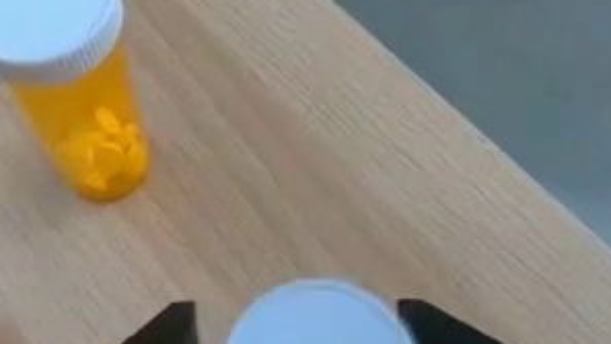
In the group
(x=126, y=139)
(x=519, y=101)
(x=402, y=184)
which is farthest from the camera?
(x=519, y=101)

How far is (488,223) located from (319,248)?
1.65 inches

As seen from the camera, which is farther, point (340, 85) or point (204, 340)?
point (340, 85)

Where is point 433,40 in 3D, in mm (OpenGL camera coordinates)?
(151, 157, -832)

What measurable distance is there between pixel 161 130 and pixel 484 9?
76.1cm

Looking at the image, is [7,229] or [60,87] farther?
[7,229]

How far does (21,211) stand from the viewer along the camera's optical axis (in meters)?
0.154

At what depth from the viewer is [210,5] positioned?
0.183m

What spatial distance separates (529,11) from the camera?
0.862 meters

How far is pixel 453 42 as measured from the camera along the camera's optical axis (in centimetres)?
83.3

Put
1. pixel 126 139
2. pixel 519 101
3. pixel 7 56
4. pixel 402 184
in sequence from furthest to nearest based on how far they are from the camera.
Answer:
pixel 519 101
pixel 402 184
pixel 126 139
pixel 7 56

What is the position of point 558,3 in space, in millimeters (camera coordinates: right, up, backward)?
(310, 207, -871)

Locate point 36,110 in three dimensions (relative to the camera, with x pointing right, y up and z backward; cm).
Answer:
(-5.0, 1.1, -12.1)

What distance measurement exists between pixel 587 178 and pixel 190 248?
703 millimetres

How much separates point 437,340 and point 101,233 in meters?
0.091

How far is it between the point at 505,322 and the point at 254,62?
8.9cm

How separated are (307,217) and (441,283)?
35 millimetres

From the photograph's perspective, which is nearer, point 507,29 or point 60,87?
point 60,87

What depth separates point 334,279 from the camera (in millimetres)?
155

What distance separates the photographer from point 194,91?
171 mm

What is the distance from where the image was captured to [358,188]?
0.542 feet

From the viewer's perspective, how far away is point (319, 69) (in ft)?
0.585

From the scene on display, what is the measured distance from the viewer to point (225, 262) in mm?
154
